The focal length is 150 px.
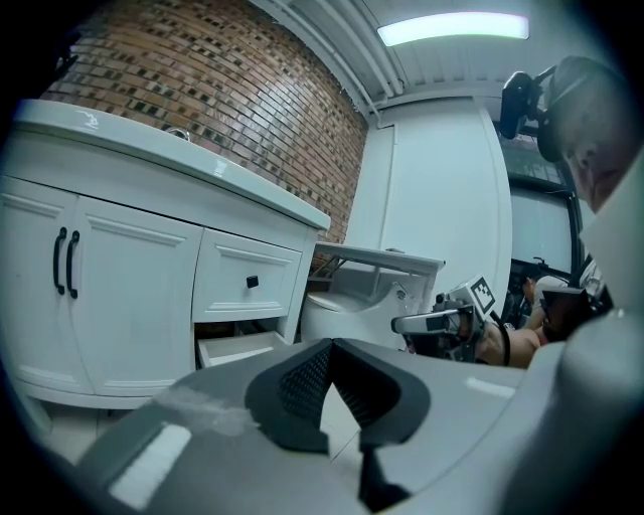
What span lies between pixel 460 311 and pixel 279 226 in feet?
1.48

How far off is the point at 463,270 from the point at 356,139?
62.30 inches

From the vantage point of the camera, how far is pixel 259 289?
403 millimetres

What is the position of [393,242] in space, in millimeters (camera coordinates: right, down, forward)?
(562, -133, 1172)

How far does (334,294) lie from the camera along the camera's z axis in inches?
41.33

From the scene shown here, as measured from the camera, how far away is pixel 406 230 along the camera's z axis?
1.13m

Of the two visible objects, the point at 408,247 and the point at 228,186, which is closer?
the point at 228,186

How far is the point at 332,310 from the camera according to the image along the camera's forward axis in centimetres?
75.3

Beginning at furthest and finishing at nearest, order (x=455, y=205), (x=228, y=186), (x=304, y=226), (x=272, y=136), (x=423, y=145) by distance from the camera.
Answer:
(x=423, y=145), (x=455, y=205), (x=272, y=136), (x=304, y=226), (x=228, y=186)

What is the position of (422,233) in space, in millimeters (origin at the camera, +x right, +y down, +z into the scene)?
(752, -197, 1053)

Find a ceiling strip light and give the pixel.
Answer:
[453,27]

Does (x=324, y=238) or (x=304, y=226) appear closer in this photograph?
(x=304, y=226)

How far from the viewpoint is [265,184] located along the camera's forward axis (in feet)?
1.07

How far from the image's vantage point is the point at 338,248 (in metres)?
0.75

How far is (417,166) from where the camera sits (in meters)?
1.13

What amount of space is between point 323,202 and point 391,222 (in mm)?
595

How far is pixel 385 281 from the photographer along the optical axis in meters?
1.13

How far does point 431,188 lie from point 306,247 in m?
1.22
